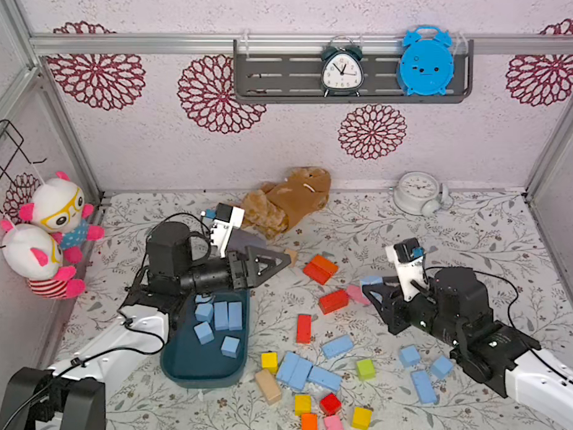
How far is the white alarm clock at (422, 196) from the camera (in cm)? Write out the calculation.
Opposite edges: (406, 212), (438, 180)
Actual size ~ 12.3 cm
Size in the image = sqrt((438 - 406)**2 + (212 - 180)**2) = 45 px
Focal length ~ 460 px
Distance = focal length * actual size / size in the image = 460 * 12.3 / 45 = 125.7 cm
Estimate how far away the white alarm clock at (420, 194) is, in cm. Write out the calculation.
Opposite edges: (401, 175), (438, 212)
Actual size ~ 14.0 cm
Size in the image = sqrt((438 - 401)**2 + (212 - 175)**2) = 52 px
Distance = focal length * actual size / size in the image = 460 * 14.0 / 52 = 123.8 cm
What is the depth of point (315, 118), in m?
1.12
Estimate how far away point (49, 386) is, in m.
0.47
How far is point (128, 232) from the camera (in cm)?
116.2
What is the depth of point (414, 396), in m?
0.89
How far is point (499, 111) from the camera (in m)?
1.10
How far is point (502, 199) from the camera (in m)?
1.23
